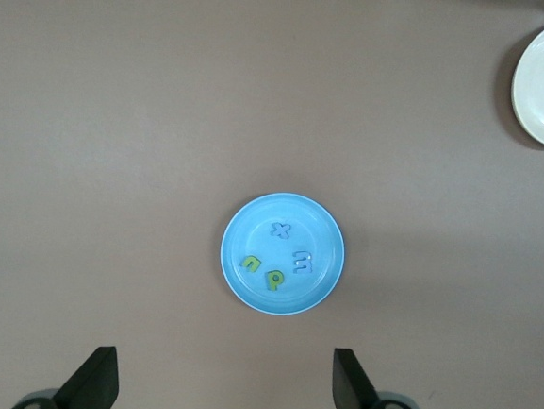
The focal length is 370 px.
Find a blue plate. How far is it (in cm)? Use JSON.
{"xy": [284, 250], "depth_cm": 61.4}
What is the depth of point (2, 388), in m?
0.637
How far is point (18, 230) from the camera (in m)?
0.609
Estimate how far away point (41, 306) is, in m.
0.623
